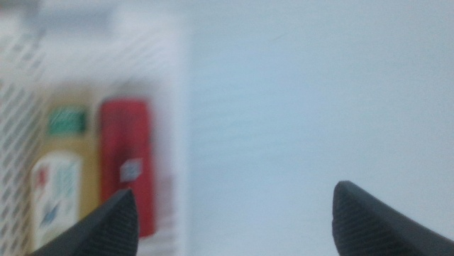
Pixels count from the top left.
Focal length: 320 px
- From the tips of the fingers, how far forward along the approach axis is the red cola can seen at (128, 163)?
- Approximately 180 millimeters
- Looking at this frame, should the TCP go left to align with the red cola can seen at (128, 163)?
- Yes
